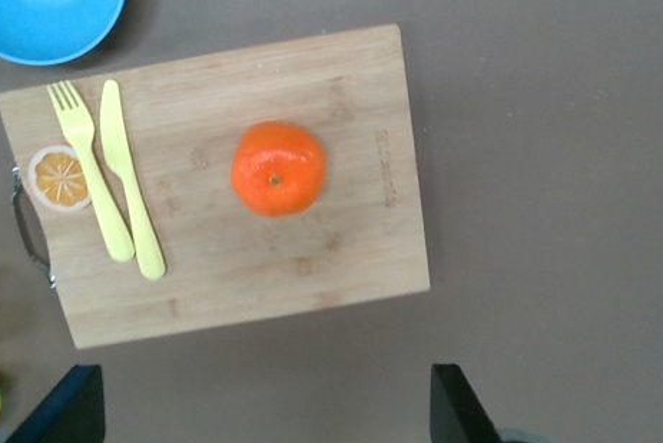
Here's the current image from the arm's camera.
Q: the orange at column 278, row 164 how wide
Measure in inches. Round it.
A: Approximately 3 inches
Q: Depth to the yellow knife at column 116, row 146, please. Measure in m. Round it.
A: Approximately 0.45 metres
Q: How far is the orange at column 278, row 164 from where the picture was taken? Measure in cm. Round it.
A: Approximately 41 centimetres
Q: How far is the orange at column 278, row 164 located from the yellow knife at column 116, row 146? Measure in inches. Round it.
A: Approximately 6 inches
